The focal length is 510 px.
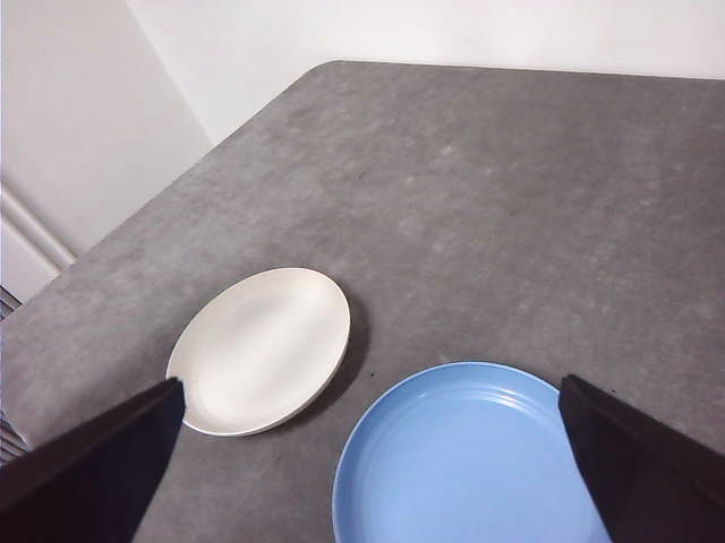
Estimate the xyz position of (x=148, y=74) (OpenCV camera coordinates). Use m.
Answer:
(-0.588, -0.519, 1.357)

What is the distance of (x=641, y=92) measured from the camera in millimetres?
628

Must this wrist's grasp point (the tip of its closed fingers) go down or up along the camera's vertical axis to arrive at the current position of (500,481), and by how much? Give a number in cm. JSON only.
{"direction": "down", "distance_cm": 12.6}

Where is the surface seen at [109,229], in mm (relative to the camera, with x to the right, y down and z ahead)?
(-725, -113, 1421)

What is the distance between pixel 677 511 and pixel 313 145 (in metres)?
0.756

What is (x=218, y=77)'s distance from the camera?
4.164 ft

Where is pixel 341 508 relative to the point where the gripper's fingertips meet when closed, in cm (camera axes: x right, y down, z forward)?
(-2.3, 14.9, 26.1)

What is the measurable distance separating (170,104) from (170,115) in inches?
1.20

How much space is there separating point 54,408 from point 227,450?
246 millimetres

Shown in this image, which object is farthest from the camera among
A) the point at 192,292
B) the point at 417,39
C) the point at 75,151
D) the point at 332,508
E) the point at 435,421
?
the point at 75,151

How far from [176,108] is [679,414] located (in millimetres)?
1432

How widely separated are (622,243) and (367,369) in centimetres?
26.9

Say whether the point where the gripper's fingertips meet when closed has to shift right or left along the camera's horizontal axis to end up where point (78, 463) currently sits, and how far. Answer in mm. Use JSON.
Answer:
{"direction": "left", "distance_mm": 50}

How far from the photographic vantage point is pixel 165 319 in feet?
2.038

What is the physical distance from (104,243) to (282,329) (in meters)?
0.403

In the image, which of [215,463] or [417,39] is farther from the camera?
[417,39]

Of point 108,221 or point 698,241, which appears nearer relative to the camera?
point 698,241

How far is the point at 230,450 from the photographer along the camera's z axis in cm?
47.0

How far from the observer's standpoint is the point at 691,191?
19.80 inches

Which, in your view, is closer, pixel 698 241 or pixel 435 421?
pixel 435 421

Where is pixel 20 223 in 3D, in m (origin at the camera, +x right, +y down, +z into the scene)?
(-0.855, -0.114, 1.250)

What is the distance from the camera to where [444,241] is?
0.562 m

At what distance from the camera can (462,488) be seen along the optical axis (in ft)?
1.249

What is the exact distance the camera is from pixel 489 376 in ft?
1.366

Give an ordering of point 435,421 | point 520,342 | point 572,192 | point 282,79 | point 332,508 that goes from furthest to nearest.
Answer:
1. point 282,79
2. point 572,192
3. point 520,342
4. point 435,421
5. point 332,508

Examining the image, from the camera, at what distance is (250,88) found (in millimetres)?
1220

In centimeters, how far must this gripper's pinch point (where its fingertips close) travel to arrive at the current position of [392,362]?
35.9
